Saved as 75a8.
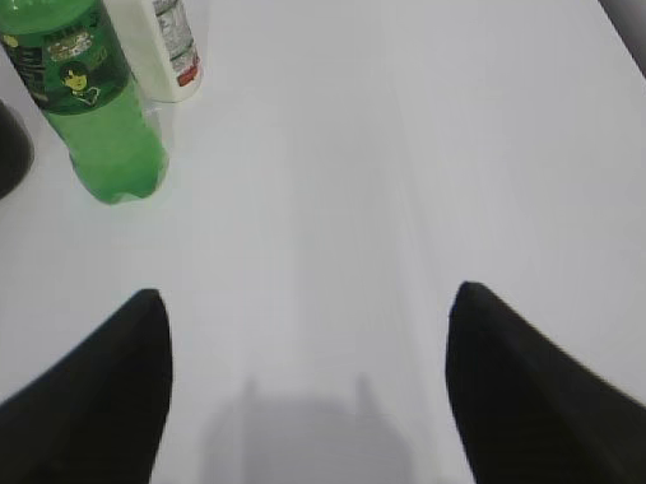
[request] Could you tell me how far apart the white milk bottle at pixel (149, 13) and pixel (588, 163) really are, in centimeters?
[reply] Roughly 28.1 cm
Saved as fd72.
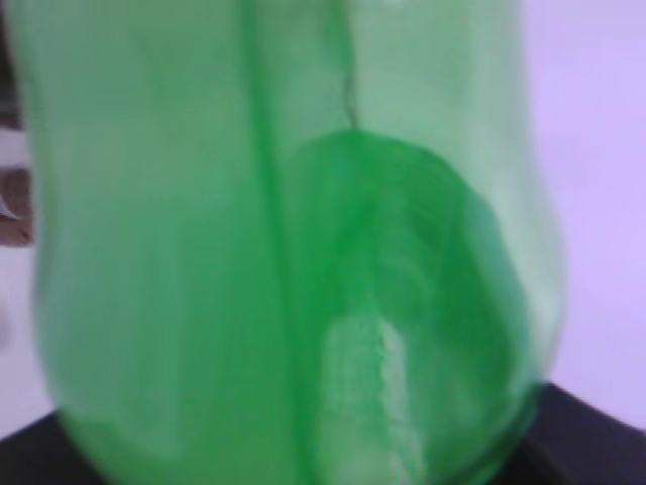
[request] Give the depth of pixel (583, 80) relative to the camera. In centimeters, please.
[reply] Roughly 31.6 cm
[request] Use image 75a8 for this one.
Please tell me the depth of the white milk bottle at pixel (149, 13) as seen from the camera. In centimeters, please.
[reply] Roughly 36.9 cm
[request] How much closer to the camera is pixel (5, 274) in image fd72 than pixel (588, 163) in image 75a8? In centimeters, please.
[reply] 10.4 cm
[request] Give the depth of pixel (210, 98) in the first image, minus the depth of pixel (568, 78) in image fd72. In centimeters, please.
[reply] 12.5 cm
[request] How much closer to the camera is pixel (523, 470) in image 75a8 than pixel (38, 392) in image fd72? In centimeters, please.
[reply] 20.4 cm
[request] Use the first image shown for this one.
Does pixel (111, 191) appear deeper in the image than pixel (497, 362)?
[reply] Yes
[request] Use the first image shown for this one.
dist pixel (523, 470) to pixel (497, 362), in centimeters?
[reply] Roughly 1.6 cm
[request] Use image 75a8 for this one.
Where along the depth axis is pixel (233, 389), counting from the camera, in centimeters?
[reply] Roughly 31.4 cm
